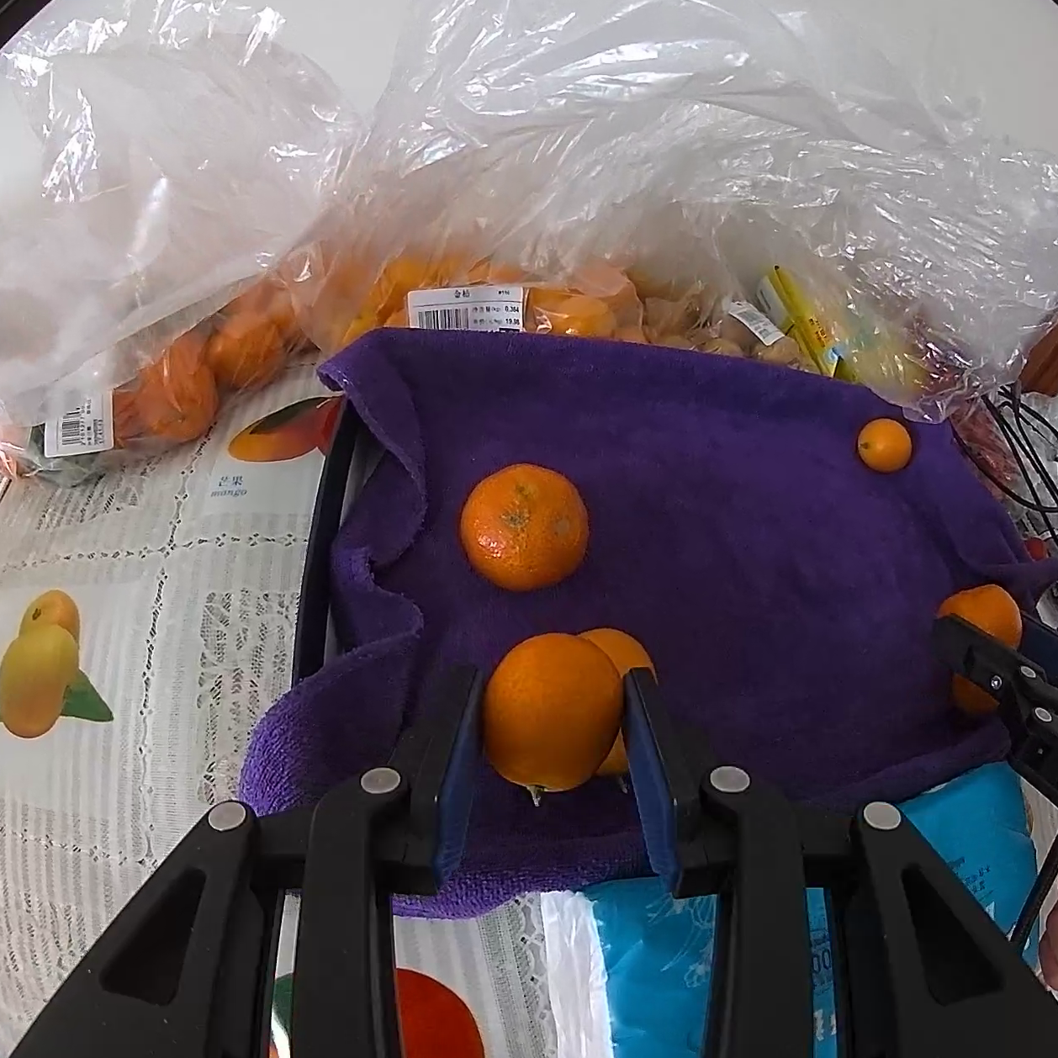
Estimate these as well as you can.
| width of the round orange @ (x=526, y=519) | 41 mm |
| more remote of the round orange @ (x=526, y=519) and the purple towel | the purple towel |
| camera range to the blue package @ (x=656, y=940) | 77 mm |
